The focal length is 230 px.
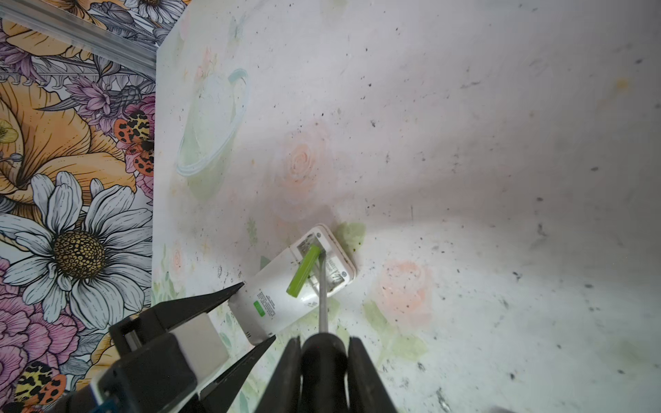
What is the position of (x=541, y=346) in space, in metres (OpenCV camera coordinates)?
(0.115, 0.063, 0.123)

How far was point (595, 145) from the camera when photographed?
11.1cm

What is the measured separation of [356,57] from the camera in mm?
199

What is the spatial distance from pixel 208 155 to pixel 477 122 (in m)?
0.38

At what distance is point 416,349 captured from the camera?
0.16m

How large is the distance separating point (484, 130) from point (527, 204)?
0.153ft

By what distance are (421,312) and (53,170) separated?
2.407ft

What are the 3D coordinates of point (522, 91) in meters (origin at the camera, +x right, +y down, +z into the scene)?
(0.110, -0.067, 0.129)

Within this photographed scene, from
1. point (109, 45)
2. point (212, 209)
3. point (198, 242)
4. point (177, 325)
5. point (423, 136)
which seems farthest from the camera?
point (109, 45)

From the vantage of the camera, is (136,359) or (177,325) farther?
(177,325)

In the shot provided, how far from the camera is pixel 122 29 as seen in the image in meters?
0.52

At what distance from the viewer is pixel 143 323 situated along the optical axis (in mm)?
174

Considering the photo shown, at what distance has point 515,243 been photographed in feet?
0.43

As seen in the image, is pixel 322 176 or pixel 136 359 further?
pixel 322 176

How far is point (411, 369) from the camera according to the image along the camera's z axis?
0.17 m

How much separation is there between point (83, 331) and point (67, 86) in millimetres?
510

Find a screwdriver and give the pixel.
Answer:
(322, 297)

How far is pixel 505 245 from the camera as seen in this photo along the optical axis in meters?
0.13
